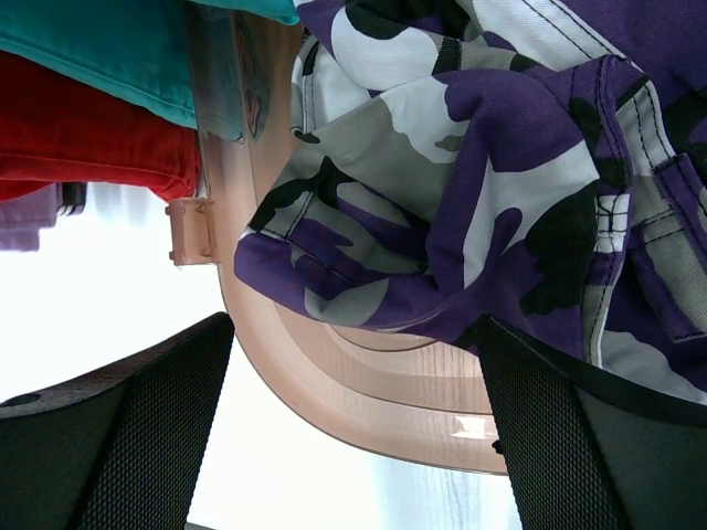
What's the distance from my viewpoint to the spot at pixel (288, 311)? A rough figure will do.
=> Approximately 25 cm
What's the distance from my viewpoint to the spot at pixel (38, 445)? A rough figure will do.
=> Approximately 6 cm
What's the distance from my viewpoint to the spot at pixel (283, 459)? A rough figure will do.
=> Approximately 36 cm
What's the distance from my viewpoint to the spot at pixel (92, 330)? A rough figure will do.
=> Approximately 43 cm
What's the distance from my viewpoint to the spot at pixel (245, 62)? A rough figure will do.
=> Approximately 26 cm
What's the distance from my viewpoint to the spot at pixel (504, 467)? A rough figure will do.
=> Approximately 19 cm
